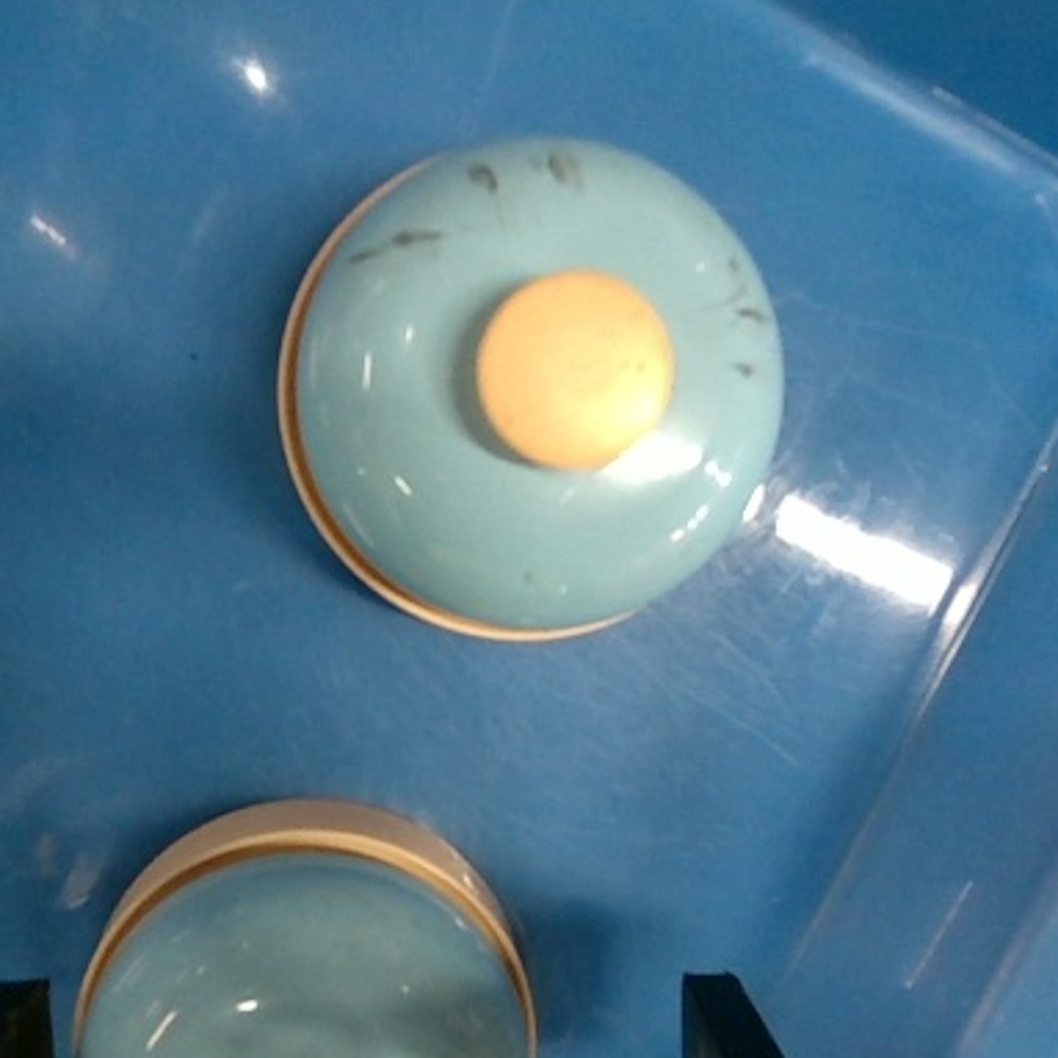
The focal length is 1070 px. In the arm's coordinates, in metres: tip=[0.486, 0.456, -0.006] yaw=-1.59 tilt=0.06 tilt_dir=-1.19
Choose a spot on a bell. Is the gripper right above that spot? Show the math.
Bell: at (299, 1028)
Going straight down, the gripper lands at: (367, 995)
Error right in the image ≈ -0.006 m
Error up in the image ≈ 0.016 m, after correcting for the viewing angle (in raw pixels, the point is below the landing spot)
Image right, in the arm's axes = (cos(yaw), sin(yaw)) = (cos(-1.59), sin(-1.59)) = (-0.019, -1.000)
Image up, in the arm's axes = (-sin(yaw), cos(yaw)) = (1.000, -0.019)
Move = error right × image right + error up × image up = -0.006 × (-0.019, -1.000) + 0.016 × (1.000, -0.019) = (0.016, 0.006) m
Target = tip + move = (0.486, 0.456) + (0.016, 0.006) = (0.502, 0.462) m
Distance to move = √(0.016² + 0.006²) = 0.017 m
Lined up (within 0.02 m)? 0.017 < 0.02, so yes
